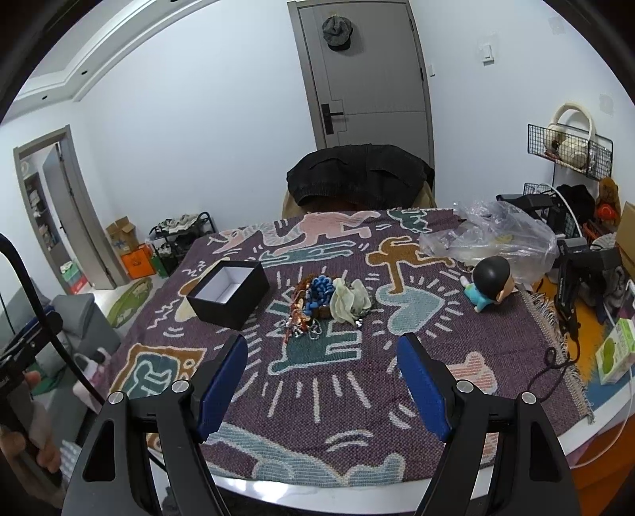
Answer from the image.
<question>For this image, is the camera closer to the patterned purple cloth at (357,381) or not, when compared with point (238,123)? Reply YES or NO.</question>
<answer>YES</answer>
<question>For this image, is the camera closer to the dark jacket at (359,175) or not, when compared with the pale cloth pouch at (349,302)? Reply YES or NO.</question>
<answer>NO</answer>
<question>For this image, is the camera closer to point (222,241) or not, when compared with point (510,268)? Reply YES or NO.</question>
<answer>NO</answer>
<question>For this image, is the camera closer to point (167,114) or not, when compared with point (481,178)? Reply YES or NO.</question>
<answer>NO</answer>
<question>For this image, is the camera closer to point (421,392) or not, when compared with point (173,262)? Reply YES or NO.</question>
<answer>YES</answer>
<question>Tell me how far it is between point (421,392) and the pale cloth pouch at (349,302). I need it in mm.</question>
<answer>around 275 millimeters</answer>
